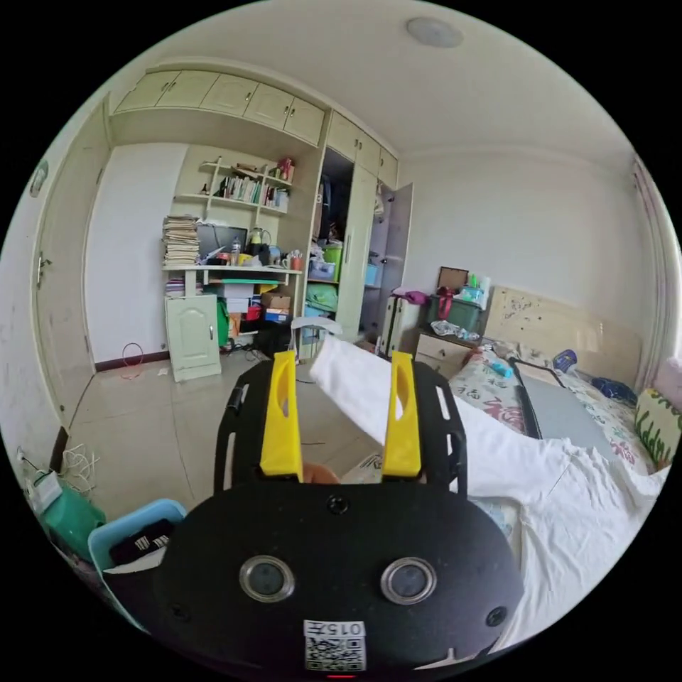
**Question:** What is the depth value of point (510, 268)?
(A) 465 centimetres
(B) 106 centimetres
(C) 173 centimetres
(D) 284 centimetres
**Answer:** (D) 284 centimetres

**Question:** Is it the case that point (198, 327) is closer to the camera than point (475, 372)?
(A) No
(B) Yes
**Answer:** (A) No

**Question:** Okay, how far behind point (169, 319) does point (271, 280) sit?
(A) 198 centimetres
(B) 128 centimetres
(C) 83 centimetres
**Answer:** (B) 128 centimetres

